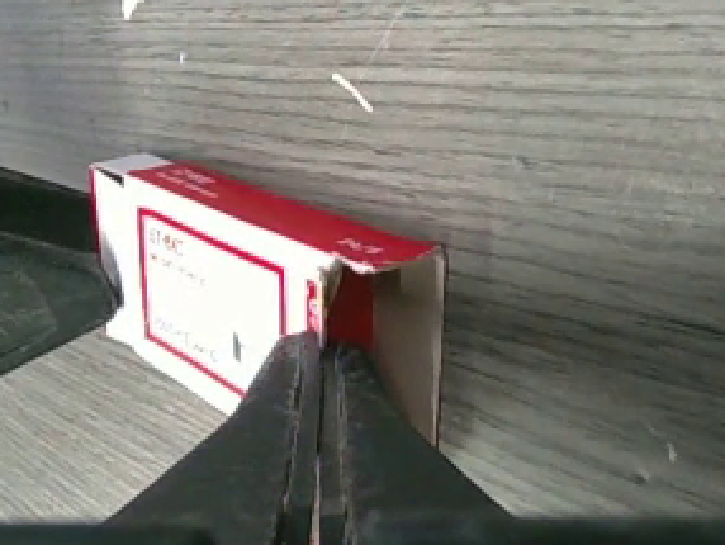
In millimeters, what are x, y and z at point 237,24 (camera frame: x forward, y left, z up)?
(171, 22, 43)

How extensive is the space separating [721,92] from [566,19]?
2.2cm

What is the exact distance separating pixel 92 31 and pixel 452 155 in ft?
0.34

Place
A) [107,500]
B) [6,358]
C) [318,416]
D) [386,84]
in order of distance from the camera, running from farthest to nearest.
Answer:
1. [107,500]
2. [6,358]
3. [386,84]
4. [318,416]

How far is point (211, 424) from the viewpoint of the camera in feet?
0.68

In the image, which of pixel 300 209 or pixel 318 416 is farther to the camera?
pixel 300 209

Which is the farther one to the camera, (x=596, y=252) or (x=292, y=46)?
(x=292, y=46)

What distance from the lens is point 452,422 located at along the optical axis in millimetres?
154

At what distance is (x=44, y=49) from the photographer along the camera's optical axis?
227 mm

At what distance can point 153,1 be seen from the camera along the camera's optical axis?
0.620 ft

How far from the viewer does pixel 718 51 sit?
10.9 cm

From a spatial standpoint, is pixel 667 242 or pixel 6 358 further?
pixel 6 358

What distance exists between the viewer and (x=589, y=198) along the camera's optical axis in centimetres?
12.6

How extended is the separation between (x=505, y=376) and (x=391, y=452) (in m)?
0.05

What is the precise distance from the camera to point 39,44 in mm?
228

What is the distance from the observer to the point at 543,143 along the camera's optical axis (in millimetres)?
129

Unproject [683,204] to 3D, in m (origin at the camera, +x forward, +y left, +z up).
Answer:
(0.117, -0.037, 0.008)

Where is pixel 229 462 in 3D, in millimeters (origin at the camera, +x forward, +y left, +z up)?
(96, 13, -18)

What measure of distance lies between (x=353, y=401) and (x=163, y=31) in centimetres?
10.3

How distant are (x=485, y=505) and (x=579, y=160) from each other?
55 mm

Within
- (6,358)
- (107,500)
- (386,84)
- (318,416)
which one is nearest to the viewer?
(318,416)

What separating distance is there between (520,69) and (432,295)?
3.6 cm

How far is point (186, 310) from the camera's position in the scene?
176mm
